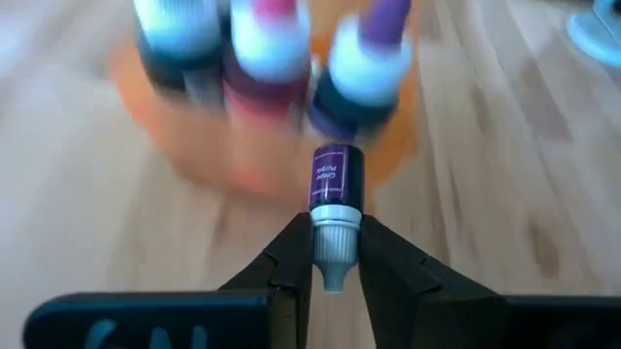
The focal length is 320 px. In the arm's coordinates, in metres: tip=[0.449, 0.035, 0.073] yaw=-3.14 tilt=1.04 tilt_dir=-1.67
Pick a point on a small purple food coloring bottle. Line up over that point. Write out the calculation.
Small purple food coloring bottle: pixel (337, 176)
Where the gripper would land: (341, 232)
Error right in the image ≈ -0.005 m
Error up in the image ≈ 0.009 m
Image right, in the arm's axes = (cos(yaw), sin(yaw)) = (cos(-3.14), sin(-3.14)) = (-1.000, -0.002)
Image up, in the arm's axes = (-sin(yaw), cos(yaw)) = (0.002, -1.000)
Move = error right × image right + error up × image up = -0.005 × (-1.000, -0.002) + 0.009 × (0.002, -1.000) = (0.005, -0.009) m
Target = tip + move = (0.449, 0.035) + (0.005, -0.009) = (0.454, 0.026) m
Length of the move = √(0.005² + (-0.009)²) = 0.010 m
Already lined up (within 0.02 m)? 0.010 < 0.02, so yes
